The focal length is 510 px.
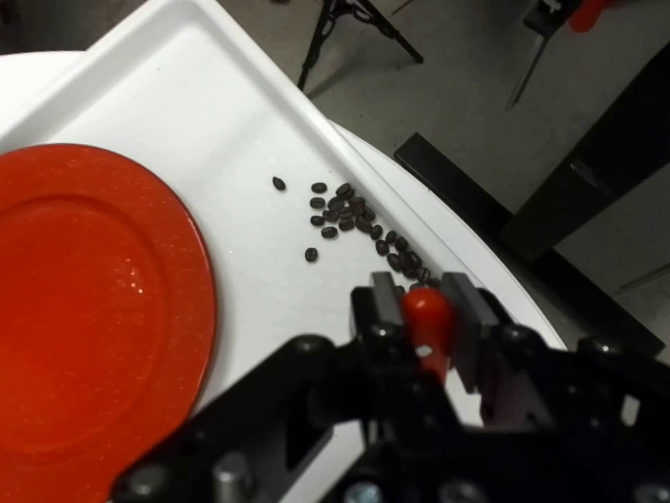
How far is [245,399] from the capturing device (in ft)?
0.334

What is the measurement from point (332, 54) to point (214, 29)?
0.935 metres

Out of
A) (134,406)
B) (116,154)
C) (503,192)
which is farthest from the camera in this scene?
(503,192)

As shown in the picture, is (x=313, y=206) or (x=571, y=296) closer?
(x=313, y=206)

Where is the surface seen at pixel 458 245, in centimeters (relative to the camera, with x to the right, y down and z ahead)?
(8.3, -0.4, 34.9)

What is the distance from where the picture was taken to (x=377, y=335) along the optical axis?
127mm

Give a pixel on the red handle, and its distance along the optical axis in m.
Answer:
(428, 316), 0.153 m

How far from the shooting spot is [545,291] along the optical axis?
103.5 centimetres

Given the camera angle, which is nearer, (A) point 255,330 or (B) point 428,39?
(A) point 255,330

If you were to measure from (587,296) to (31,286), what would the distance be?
3.090 feet

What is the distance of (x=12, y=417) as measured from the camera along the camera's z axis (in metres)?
0.335

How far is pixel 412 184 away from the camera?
14.27 inches

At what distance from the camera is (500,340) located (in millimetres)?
127

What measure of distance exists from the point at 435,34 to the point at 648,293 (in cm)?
74.4

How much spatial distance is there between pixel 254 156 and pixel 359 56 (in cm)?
97.1

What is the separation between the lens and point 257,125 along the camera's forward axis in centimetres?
37.6

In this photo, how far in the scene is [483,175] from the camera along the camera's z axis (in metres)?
1.140

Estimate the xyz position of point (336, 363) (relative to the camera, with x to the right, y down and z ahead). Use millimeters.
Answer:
(0, 26, 121)
